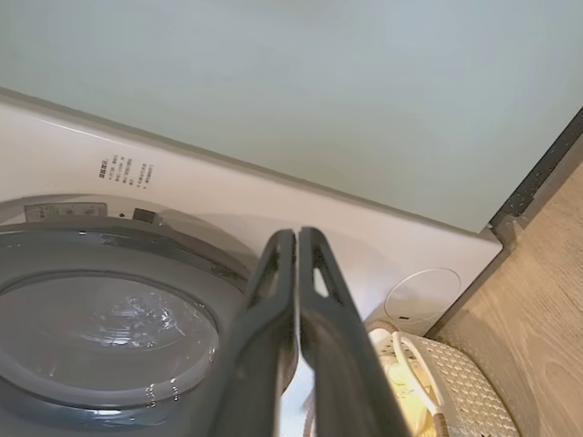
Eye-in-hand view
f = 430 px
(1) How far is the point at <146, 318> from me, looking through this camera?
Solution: Roughly 22.6 inches from the viewpoint.
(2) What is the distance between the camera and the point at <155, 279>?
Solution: Approximately 19.1 inches.
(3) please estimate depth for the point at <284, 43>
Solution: Depth: 15.0 inches.
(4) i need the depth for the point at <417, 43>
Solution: Estimated at 15.7 inches.
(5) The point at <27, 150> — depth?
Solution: Maybe 15.8 inches.
